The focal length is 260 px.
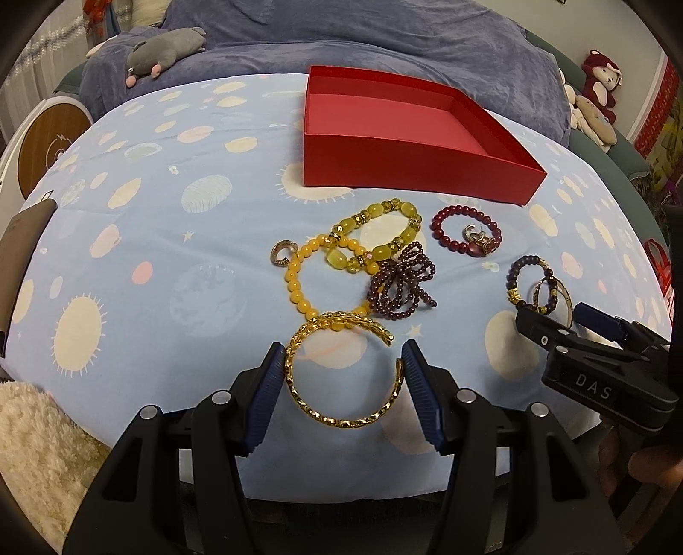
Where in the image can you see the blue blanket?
(384, 38)

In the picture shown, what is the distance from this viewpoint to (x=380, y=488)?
0.100 metres

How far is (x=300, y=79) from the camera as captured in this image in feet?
1.224

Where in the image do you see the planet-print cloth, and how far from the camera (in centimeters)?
(170, 238), 16.5 centimeters

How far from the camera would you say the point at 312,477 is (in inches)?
4.00

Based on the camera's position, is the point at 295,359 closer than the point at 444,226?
Yes

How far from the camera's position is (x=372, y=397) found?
5.00 inches

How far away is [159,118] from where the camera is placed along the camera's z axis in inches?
10.95

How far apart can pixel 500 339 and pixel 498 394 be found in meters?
0.038

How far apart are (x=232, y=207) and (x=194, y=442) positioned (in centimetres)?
17.3

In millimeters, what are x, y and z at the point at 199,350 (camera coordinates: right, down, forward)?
(-80, 41, 128)

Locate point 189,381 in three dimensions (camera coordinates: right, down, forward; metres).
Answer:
(-0.084, 0.057, 0.118)

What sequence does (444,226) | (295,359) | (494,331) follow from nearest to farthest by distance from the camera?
(295,359), (494,331), (444,226)

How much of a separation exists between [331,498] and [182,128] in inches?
15.73

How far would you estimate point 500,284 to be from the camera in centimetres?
17.5

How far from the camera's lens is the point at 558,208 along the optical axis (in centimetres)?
25.6

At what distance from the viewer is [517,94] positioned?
2.480ft

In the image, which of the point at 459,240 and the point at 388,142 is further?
the point at 459,240

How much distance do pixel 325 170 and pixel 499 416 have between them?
0.191 m
